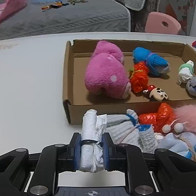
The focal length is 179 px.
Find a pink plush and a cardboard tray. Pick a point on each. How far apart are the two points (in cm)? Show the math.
Pink plush: pixel (107, 74), depth ≈ 28.5 cm
Cardboard tray: pixel (148, 105), depth ≈ 26.3 cm
Difference across the image ≈ 7.8 cm
Depth difference = 28.5 - 26.3 = 2.2 cm
Total distance = √(difference across the image² + depth difference²) = √(7.8² + 2.2²) = 8.1 cm
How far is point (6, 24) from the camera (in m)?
1.058
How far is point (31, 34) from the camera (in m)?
1.124
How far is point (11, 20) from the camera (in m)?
1.073
